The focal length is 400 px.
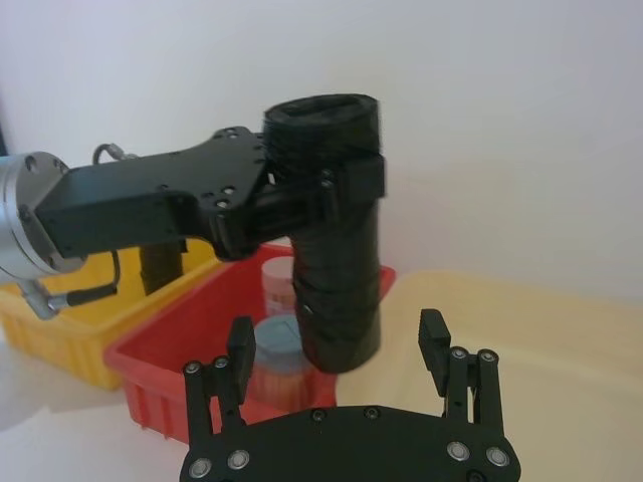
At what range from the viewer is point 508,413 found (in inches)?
13.30

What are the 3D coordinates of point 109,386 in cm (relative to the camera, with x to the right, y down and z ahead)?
(-18.9, 13.1, 35.5)

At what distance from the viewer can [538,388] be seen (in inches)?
14.24

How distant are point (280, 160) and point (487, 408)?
12.0 centimetres

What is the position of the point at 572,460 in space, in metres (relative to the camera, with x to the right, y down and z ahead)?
(0.196, 0.169, 0.302)

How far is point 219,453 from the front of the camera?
104 mm

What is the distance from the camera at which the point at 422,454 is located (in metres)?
0.102

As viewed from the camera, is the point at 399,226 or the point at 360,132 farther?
the point at 399,226

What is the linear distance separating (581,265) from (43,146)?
870 millimetres

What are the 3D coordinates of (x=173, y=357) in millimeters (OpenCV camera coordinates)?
(-133, 107, 362)

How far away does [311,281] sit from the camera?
7.99 inches

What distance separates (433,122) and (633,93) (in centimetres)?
17.1

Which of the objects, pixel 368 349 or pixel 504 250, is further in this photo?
pixel 504 250

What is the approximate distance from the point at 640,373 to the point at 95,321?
0.563m

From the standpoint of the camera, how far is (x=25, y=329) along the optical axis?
0.379 metres

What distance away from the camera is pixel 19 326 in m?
0.382

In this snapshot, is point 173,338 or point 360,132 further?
point 173,338

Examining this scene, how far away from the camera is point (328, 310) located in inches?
8.26

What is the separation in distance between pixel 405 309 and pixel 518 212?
159mm

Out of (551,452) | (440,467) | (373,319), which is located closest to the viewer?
(440,467)

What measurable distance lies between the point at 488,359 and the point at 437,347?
0.019 m

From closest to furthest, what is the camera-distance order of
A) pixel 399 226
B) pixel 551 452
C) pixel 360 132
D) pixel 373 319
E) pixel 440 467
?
pixel 440 467
pixel 360 132
pixel 373 319
pixel 551 452
pixel 399 226

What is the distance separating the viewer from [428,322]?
6.46 inches
